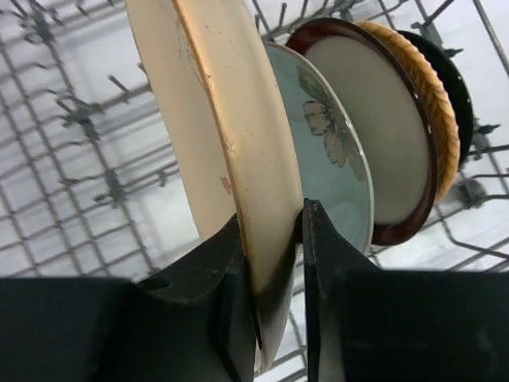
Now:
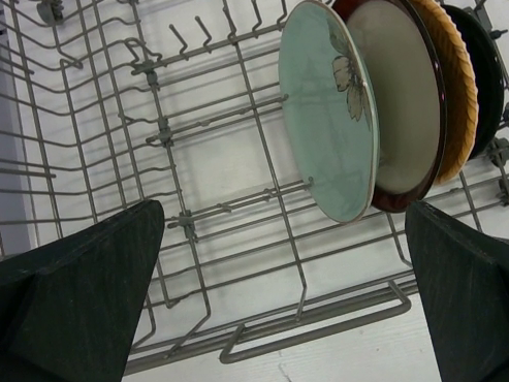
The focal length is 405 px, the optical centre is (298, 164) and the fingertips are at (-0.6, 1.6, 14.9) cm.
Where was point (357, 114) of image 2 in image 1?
[340, 160]
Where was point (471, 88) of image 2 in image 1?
[451, 126]
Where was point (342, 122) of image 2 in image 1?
[321, 165]
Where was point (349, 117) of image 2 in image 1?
[328, 161]
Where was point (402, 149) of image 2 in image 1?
[382, 179]
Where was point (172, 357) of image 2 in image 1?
out of view
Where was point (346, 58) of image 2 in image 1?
[322, 104]
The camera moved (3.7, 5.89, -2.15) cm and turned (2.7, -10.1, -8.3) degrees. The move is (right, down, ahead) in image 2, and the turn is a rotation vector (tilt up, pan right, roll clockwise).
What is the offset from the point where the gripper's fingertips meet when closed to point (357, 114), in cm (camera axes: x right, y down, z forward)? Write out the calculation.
Match in image 1: (340, 160)
Lens distortion: small
Corrected for the turn = (340, 160) rotated by (-2.7, 10.1, 8.3) degrees = (413, 191)
Shift in y = 191 - 114 = 77 px
Pixels from centre = 191 - 164 = 27 px
Depth = (focal length × move down - pixels from centre × move ahead) / shift = (405 × 5.89 - 27 × (-2.15)) / 77 = (2385.45 - (-58.05)) / 77 = 2443.5 / 77 = 31.7 cm
Right of the camera = (x - centre x) × depth / focal length = (357 - 298) × 31.7 / 405 = 4.6 cm
Down from the camera = (y - centre y) × depth / focal length = (114 - 164) × 31.7 / 405 = -3.9 cm
From the fingertips = (right, down, depth) - fingertips = (4.6, -3.9, 31.7) - (-0.6, 1.6, 14.9) = (5.2, -5.5, 16.8) cm
Would closing now pinch that exact spot? no
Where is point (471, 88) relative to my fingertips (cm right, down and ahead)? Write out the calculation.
Match in image 1: (451, 126)
Lens distortion: small
Corrected for the turn = (451, 126) rotated by (-2.7, 10.1, 8.3) degrees = (542, 173)
Shift in y = 173 - 88 = 85 px
Pixels from centre = 173 - 164 = 9 px
Depth = (focal length × move down - pixels from centre × move ahead) / shift = (405 × 5.89 - 9 × (-2.15)) / 85 = (2385.45 - (-19.35)) / 85 = 2404.8 / 85 = 28.3 cm
Right of the camera = (x - centre x) × depth / focal length = (471 - 298) × 28.3 / 405 = 12.1 cm
Down from the camera = (y - centre y) × depth / focal length = (88 - 164) × 28.3 / 405 = -5.3 cm
From the fingertips = (right, down, depth) - fingertips = (12.1, -5.3, 28.3) - (-0.6, 1.6, 14.9) = (12.7, -6.9, 13.4) cm
Would closing now pinch that exact spot? no
